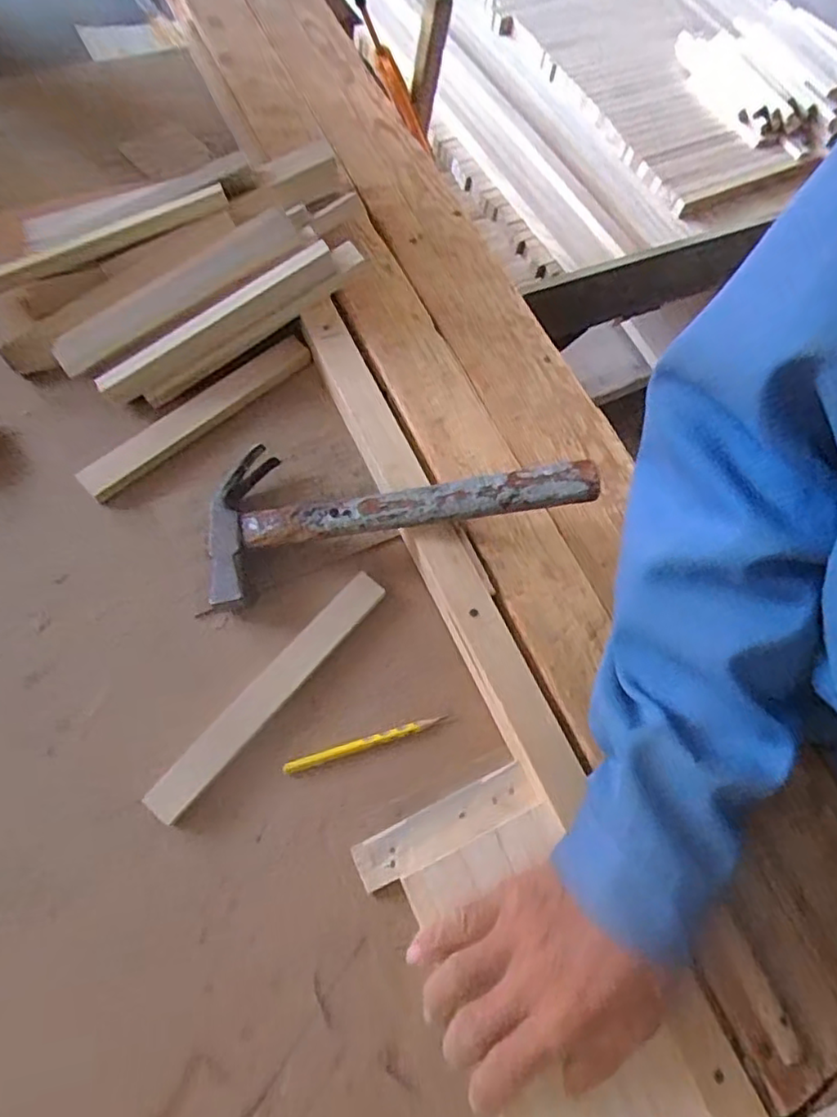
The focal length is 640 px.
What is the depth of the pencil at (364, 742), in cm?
46.3
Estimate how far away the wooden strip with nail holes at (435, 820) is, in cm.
44.2
